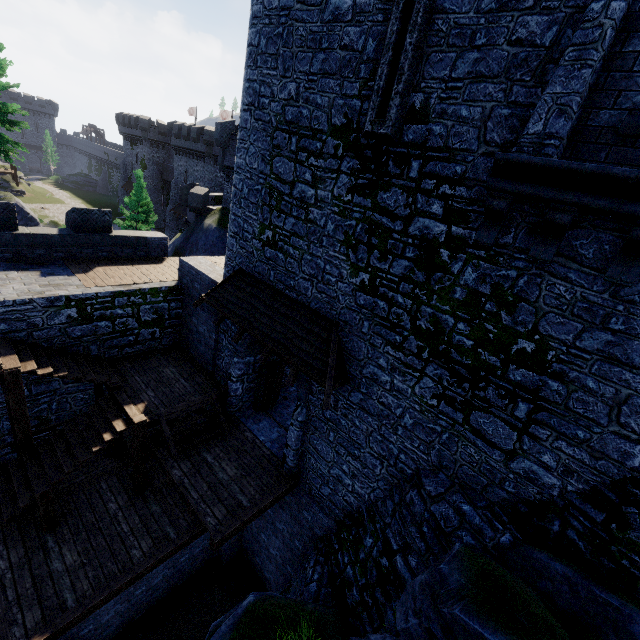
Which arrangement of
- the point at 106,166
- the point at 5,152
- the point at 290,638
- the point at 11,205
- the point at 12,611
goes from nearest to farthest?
the point at 290,638, the point at 12,611, the point at 11,205, the point at 5,152, the point at 106,166

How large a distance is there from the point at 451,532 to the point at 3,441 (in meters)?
13.9

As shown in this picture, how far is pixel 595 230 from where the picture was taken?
473 centimetres

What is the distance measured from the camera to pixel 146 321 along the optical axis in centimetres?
1259

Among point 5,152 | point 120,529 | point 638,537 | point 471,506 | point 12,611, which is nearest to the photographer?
point 638,537

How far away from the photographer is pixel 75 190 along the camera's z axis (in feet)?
236

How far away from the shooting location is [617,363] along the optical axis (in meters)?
4.82

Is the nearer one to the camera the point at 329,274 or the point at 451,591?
the point at 451,591

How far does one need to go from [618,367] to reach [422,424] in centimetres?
359

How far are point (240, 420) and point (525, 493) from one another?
916 centimetres

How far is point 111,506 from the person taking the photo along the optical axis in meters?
10.5

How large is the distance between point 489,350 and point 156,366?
11.6 m

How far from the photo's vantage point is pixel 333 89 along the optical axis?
720cm

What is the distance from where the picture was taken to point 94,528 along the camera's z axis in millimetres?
9812

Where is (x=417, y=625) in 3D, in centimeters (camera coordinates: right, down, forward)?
(160, 502, 526)

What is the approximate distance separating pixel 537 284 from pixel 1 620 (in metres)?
13.8

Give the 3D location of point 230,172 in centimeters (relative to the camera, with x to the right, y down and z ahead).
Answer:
(-787, -1297, 2814)

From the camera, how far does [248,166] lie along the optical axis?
9.49m

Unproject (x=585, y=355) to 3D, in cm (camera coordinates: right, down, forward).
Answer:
(419, 56, 505)

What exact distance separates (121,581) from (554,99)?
14.2m

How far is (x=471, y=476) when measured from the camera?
6602mm

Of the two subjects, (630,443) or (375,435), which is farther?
(375,435)
